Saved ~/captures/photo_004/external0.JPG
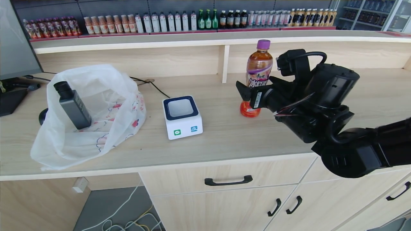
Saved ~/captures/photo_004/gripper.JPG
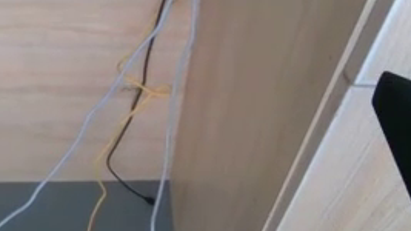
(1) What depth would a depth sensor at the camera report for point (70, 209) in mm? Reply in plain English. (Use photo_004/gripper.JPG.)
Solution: 1168 millimeters from the camera.
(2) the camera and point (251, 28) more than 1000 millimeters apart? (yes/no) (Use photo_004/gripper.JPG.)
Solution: no
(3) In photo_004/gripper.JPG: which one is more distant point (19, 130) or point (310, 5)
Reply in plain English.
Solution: Point (19, 130) is more distant.
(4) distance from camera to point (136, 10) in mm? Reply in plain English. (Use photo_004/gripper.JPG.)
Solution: Close to 892 millimeters.
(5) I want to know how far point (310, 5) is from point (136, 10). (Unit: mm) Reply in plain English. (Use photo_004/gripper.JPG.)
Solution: I get 504 millimeters.
